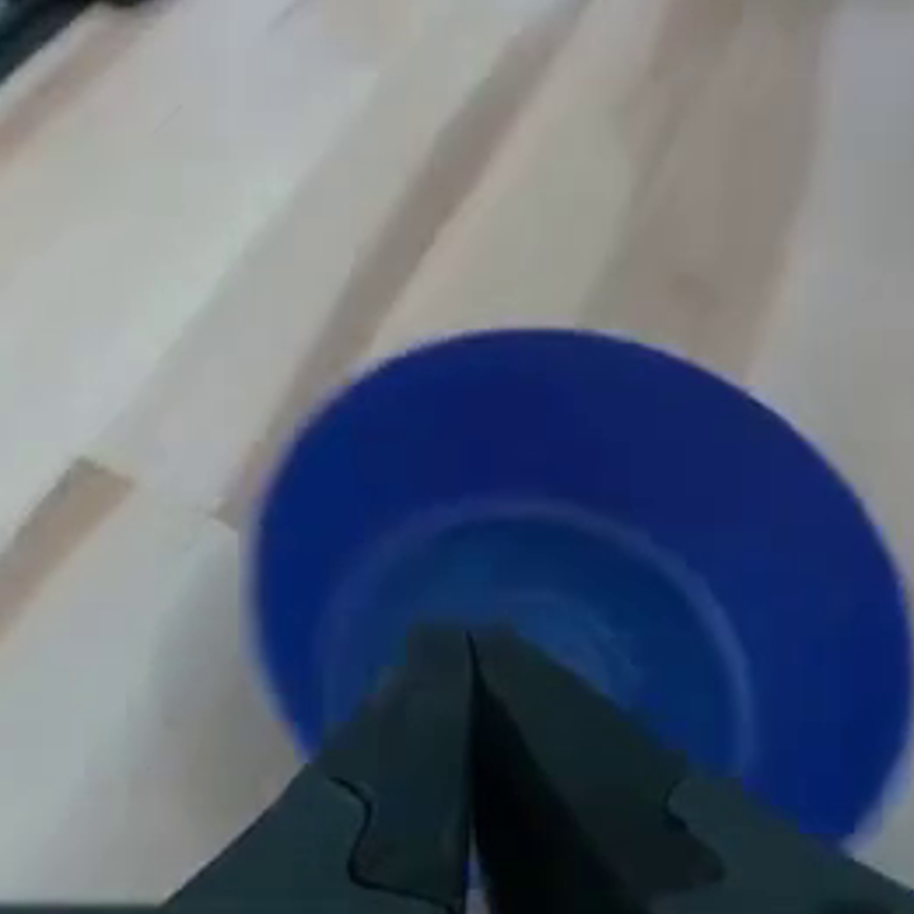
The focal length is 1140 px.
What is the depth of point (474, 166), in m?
0.330
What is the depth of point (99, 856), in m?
0.206
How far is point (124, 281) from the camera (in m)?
0.292
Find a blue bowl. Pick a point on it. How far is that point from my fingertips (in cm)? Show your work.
Where the fingertips would meet: at (464, 656), depth ~ 10.9 cm
Blue bowl: at (541, 485), depth ~ 25.2 cm
Forward = object depth - fingertip depth = 25.2 - 10.9 = 14.3 cm
Right of the fingertips ~ 3.1 cm
Down from the fingertips ~ -1.4 cm
Distance = sqrt(forward**2 + right**2 + down**2) = sqrt(14.3**2 + 3.1**2 + (-1.4)**2) = 14.7 cm
